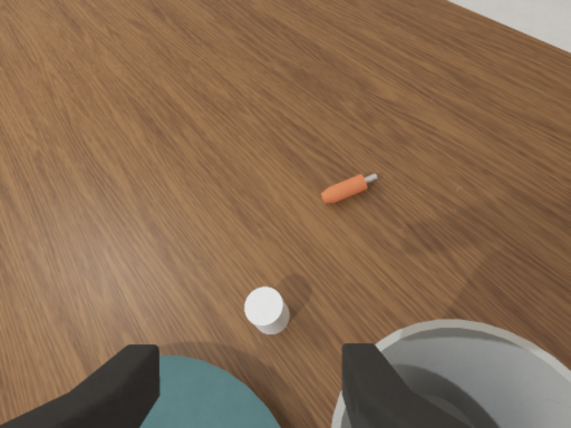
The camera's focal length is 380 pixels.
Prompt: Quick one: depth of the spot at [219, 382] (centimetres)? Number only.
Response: 22.5

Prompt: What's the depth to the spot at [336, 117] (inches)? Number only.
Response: 13.1

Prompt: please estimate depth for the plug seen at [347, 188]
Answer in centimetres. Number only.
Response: 28.1

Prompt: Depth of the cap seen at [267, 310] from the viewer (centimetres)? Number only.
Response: 23.3

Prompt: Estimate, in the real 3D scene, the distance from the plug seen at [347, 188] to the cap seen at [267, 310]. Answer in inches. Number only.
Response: 4.2

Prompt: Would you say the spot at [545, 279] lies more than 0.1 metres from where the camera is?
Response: yes

